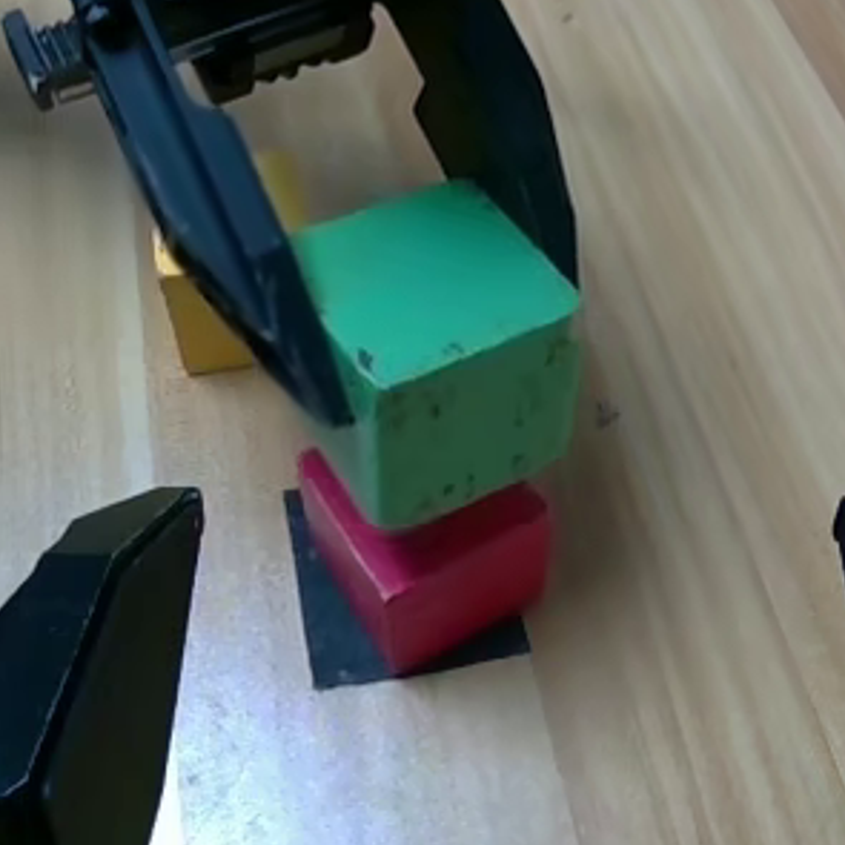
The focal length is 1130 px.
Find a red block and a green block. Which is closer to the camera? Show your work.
Red block: at (425, 557), depth: about 22.7 cm
Green block: at (436, 353), depth: about 18.6 cm
Compare the depths: 18.6 < 22.7
Closer: green block
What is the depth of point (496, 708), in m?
0.248
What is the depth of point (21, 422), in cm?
29.3
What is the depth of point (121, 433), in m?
0.291
